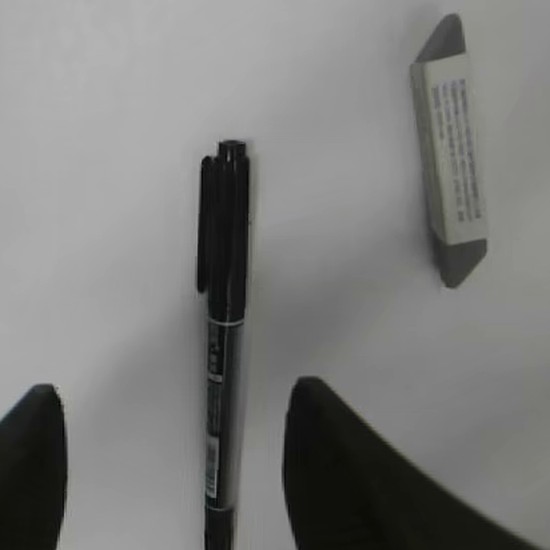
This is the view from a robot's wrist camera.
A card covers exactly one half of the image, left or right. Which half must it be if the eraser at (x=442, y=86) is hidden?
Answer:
right
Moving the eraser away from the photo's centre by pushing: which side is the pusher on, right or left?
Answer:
left
